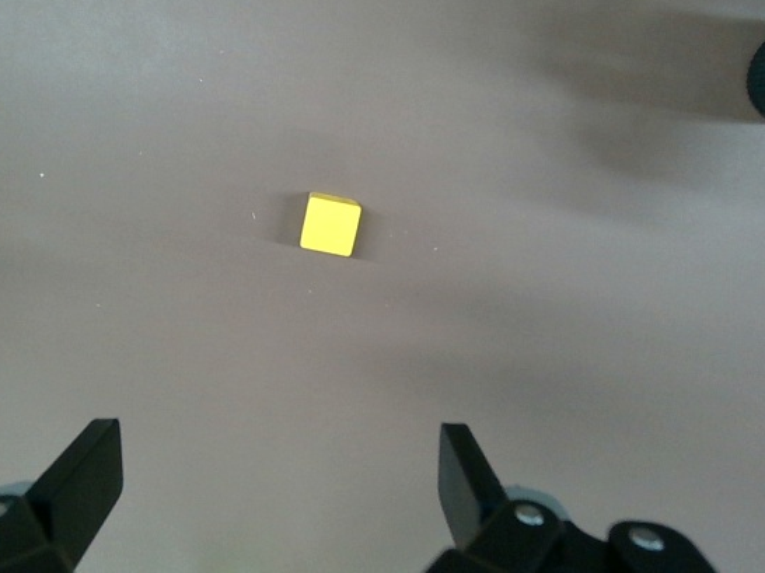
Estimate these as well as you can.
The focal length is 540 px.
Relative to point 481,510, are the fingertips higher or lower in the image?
higher

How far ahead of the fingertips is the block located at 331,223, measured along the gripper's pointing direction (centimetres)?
35.3

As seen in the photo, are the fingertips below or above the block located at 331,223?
below

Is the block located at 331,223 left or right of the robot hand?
right

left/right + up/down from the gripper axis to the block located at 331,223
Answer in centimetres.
right 2.3, up 3.4

